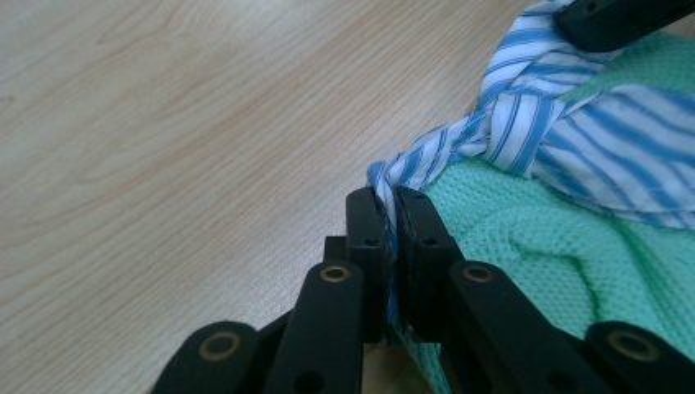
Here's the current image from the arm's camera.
Estimate depth: the spot at (161,266).
(A) 11 centimetres
(B) 6 centimetres
(C) 21 centimetres
(A)
Pick the nearer of the spot at (148,309) and the spot at (327,84).
(A) the spot at (327,84)
(B) the spot at (148,309)
(B)
Checking: how far is the spot at (366,329) from my camera right now?
(A) 23 centimetres
(B) 8 centimetres
(C) 13 centimetres
(D) 39 centimetres
(B)
If you measured straight from the spot at (327,84) to the spot at (366,329) with a ruler, what would you get?
(A) 9 centimetres
(B) 17 centimetres
(C) 32 centimetres
(D) 5 centimetres
(A)
